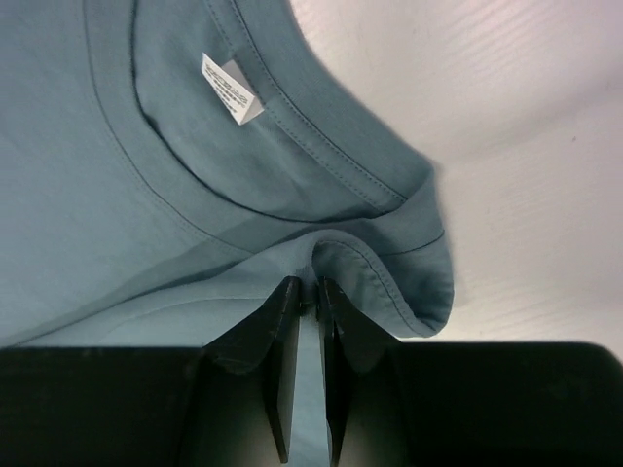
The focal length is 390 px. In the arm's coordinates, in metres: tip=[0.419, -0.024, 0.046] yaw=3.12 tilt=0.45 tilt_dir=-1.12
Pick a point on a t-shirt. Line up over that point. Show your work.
T-shirt: pixel (157, 216)
Where the gripper would land: (308, 285)
Offset right in the picture ≈ -0.092 m
Offset up in the picture ≈ 0.003 m
Picture right, in the arm's axes = (cos(yaw), sin(yaw)) = (cos(3.12), sin(3.12)) = (-1.000, 0.022)
Picture up, in the arm's axes = (-sin(yaw), cos(yaw)) = (-0.022, -1.000)
Move = offset right × picture right + offset up × picture up = -0.092 × (-1.000, 0.022) + 0.003 × (-0.022, -1.000) = (0.092, -0.005) m
Target = tip + move = (0.419, -0.024) + (0.092, -0.005) = (0.511, -0.029) m
Length of the move = √(0.092² + (-0.005)²) = 0.092 m
Lined up to begin with (within 0.02 m)? 0.092 ≥ 0.02, so no
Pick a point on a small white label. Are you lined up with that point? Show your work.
Small white label: pixel (226, 78)
Where the gripper would land: (308, 285)
Offset right in the picture ≈ -0.044 m
Offset up in the picture ≈ 0.072 m
Picture right, in the arm's axes = (cos(yaw), sin(yaw)) = (cos(3.12), sin(3.12)) = (-1.000, 0.022)
Picture up, in the arm's axes = (-sin(yaw), cos(yaw)) = (-0.022, -1.000)
Move = offset right × picture right + offset up × picture up = -0.044 × (-1.000, 0.022) + 0.072 × (-0.022, -1.000) = (0.042, -0.073) m
Target = tip + move = (0.419, -0.024) + (0.042, -0.073) = (0.461, -0.097) m
Length of the move = √(0.042² + (-0.073)²) = 0.084 m
Lined up (within 0.02 m)? 0.084 ≥ 0.02, so no
